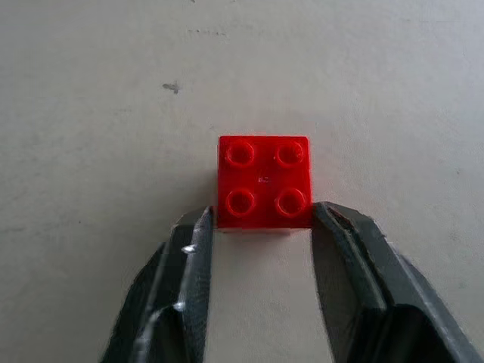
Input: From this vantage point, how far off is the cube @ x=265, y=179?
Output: approx. 97 millimetres
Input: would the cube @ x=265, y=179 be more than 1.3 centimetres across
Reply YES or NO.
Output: YES
